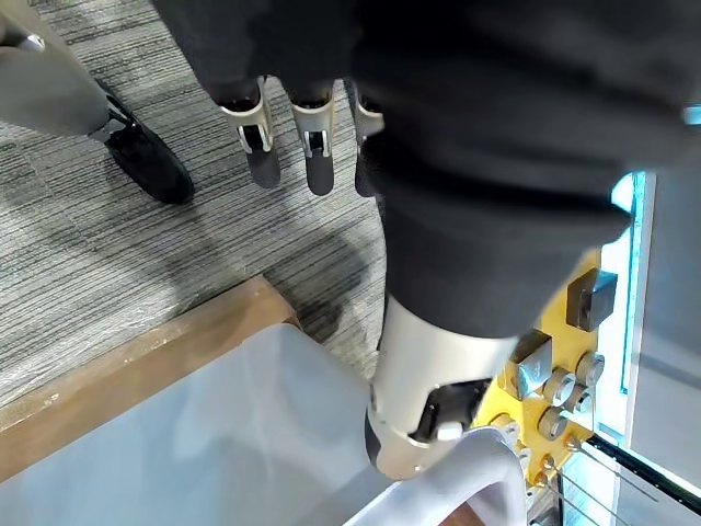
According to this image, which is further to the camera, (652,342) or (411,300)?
(652,342)

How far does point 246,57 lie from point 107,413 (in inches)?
22.30

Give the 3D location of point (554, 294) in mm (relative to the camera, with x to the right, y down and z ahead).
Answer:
(40, 5, 69)

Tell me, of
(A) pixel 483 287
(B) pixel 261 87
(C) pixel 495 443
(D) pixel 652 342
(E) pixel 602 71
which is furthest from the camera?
(D) pixel 652 342

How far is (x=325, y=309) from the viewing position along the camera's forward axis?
0.657 m

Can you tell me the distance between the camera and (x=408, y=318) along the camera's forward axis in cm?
7.8

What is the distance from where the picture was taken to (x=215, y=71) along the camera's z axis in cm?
8.3

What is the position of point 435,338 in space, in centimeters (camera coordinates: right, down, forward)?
(1.7, 1.5, 7.5)

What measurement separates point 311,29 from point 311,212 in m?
0.544

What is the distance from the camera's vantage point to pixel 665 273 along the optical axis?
886mm

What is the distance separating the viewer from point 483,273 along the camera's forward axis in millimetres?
63

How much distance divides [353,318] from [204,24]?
0.643 m

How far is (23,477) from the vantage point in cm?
39.3

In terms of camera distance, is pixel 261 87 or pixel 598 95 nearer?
pixel 598 95

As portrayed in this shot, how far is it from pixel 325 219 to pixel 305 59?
0.548 metres

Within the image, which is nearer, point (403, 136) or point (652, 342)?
point (403, 136)

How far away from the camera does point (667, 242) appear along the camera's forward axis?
860 millimetres

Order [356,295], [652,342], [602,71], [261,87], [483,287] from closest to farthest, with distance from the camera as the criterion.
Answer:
[602,71] < [483,287] < [261,87] < [356,295] < [652,342]

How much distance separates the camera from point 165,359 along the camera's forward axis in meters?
0.534

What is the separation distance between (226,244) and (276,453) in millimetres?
374

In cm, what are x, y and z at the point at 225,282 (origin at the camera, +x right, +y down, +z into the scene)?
(-22.8, 1.7, 56.2)

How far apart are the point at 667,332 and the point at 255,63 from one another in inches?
49.41

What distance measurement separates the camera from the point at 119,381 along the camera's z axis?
514 mm
